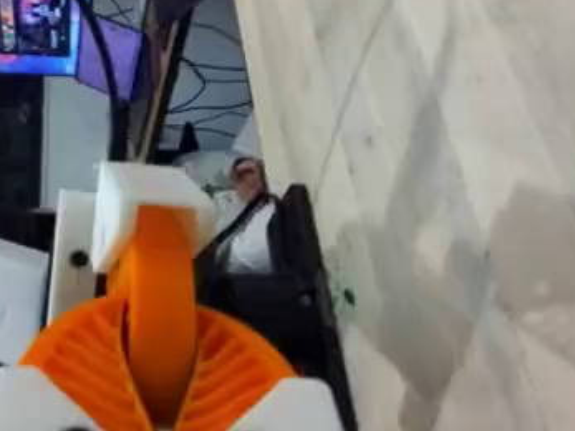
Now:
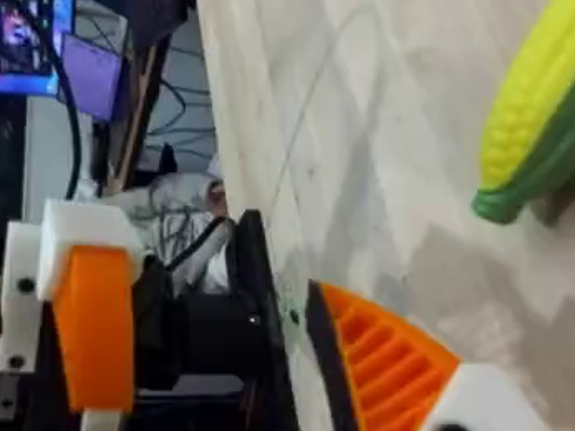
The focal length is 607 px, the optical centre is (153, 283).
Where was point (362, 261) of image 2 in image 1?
[431, 234]
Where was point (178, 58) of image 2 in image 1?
[198, 33]
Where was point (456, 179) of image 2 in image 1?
[553, 142]
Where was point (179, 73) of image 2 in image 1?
[198, 49]
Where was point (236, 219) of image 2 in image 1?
[279, 195]
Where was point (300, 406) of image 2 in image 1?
[357, 391]
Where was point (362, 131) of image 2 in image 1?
[431, 94]
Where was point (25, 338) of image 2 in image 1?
hidden
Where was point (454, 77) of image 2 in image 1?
[551, 26]
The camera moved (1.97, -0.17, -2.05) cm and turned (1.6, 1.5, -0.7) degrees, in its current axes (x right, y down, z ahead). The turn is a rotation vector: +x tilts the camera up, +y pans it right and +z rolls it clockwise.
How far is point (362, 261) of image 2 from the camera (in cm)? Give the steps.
Match in image 1: (431, 234)
Lens distortion: small
Without the rotation = (431, 234) rotated by (-1.6, -1.5, 0.7) degrees = (412, 255)
Disparity in x = 412 - 362 = 50 px
Pixels from centre = 412 - 153 = 259 px
Depth = (focal length * move right - pixels from centre * move ahead) / disparity = (607 * 1.97 - 259 * (-2.05)) / 50 = (1195.79 - (-530.95)) / 50 = 1726.74 / 50 = 34.5 cm
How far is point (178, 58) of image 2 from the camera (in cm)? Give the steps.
Match in image 1: (198, 33)
Lens distortion: small
Without the rotation = (198, 33) rotated by (-1.6, -1.5, 0.7) degrees = (185, 53)
Disparity in x = 185 - 178 = 7 px, too small to triangulate
Estimated depth ~ 210.8 cm
